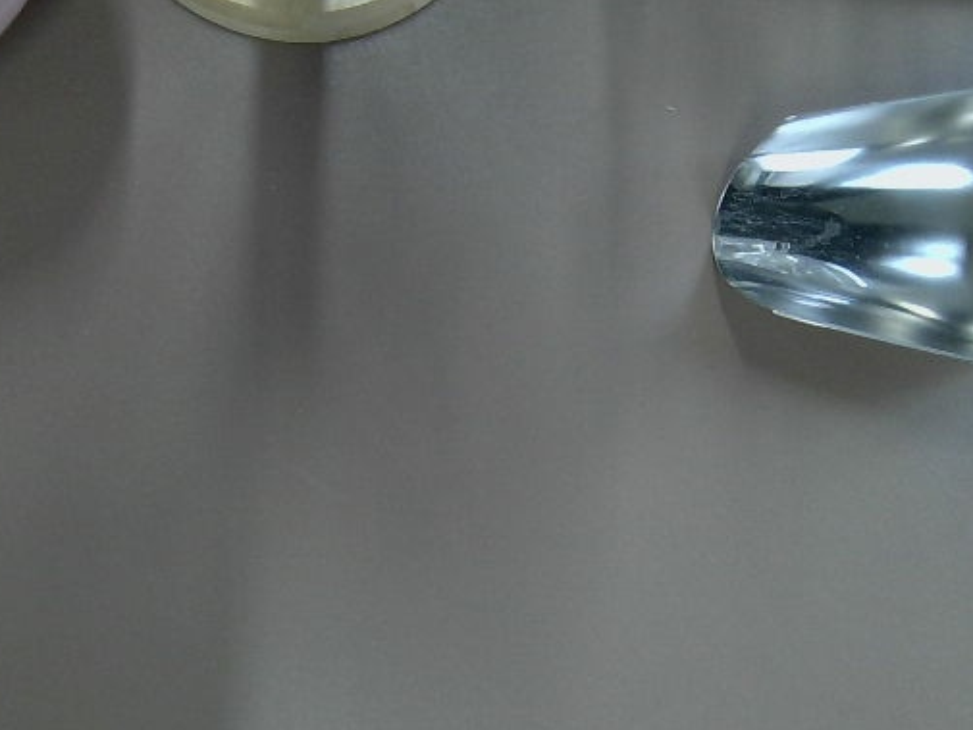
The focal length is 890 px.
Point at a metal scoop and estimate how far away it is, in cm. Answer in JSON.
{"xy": [885, 235], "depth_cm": 30.3}
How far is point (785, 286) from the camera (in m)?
0.312
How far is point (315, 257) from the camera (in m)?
0.316
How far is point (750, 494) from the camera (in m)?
0.319
